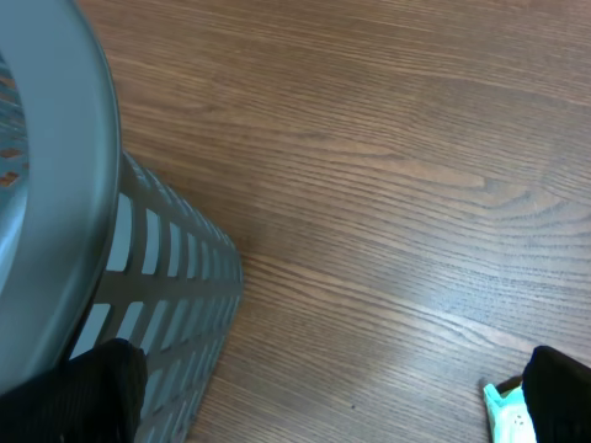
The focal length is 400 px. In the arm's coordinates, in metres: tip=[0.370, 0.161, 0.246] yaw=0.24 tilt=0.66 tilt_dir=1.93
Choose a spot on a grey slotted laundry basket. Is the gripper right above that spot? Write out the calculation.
Grey slotted laundry basket: at (72, 239)
Going straight down, the gripper lands at: (356, 320)
Offset right in the picture ≈ -0.051 m
Offset up in the picture ≈ 0.027 m
Picture right, in the arm's axes = (cos(yaw), sin(yaw)) = (cos(0.24), sin(0.24)) = (0.971, 0.238)
Picture up, in the arm's axes = (-sin(yaw), cos(yaw)) = (-0.238, 0.971)
Move = offset right × picture right + offset up × picture up = -0.051 × (0.971, 0.238) + 0.027 × (-0.238, 0.971) = (-0.056, 0.014) m
Target = tip + move = (0.370, 0.161) + (-0.056, 0.014) = (0.314, 0.175) m
Length of the move = √((-0.056)² + 0.014²) = 0.058 m
Lined up (within 0.02 m)? 0.058 ≥ 0.02, so no
